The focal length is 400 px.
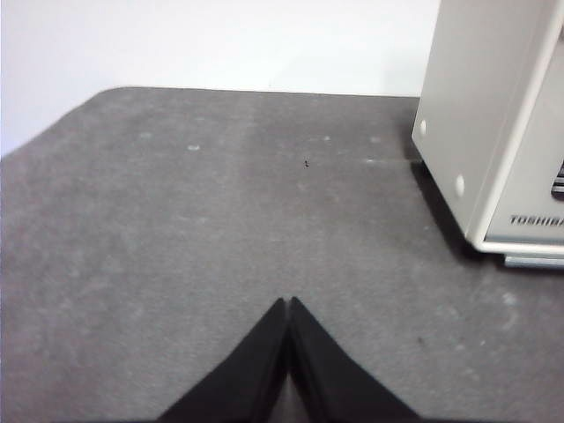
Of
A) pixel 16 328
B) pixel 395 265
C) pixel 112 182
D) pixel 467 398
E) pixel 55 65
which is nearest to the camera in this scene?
pixel 467 398

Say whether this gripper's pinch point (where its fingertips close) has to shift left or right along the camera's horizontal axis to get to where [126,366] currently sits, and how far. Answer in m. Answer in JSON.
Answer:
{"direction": "left", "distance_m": 0.098}

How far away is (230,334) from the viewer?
0.26 m

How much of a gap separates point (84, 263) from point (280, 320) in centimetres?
26.4

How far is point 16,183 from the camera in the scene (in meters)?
0.42

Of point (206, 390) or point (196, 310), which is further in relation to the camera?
point (196, 310)

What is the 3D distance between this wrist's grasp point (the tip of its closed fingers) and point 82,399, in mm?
169

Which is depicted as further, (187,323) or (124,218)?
(124,218)

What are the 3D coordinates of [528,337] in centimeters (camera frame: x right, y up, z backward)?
(15.9, -8.4, -26.8)

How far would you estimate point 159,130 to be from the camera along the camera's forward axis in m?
0.55

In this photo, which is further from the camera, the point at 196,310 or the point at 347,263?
the point at 347,263

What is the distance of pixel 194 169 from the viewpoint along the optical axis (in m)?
0.46

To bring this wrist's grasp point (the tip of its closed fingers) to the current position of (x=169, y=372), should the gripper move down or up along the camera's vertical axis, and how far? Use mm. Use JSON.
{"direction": "down", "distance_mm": 65}

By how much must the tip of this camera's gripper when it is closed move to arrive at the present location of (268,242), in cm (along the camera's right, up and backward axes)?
(-1.9, 0.3, -22.2)

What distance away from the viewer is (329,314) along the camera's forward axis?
279 mm

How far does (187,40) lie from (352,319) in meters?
0.58

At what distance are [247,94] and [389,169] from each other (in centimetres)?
33.5

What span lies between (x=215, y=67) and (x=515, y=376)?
0.63 metres

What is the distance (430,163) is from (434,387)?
22.8 cm

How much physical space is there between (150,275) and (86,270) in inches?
1.94

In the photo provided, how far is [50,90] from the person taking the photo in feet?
2.41

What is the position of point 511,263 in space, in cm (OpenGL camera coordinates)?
(17.1, -4.0, -30.8)

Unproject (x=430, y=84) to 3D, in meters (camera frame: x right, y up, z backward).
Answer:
(0.142, 0.128, -0.403)

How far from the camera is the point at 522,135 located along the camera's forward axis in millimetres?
250

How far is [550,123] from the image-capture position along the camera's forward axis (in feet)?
0.81

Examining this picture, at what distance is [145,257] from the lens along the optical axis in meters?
0.33

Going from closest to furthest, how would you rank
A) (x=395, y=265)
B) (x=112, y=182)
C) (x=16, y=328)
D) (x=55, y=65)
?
(x=16, y=328)
(x=395, y=265)
(x=112, y=182)
(x=55, y=65)
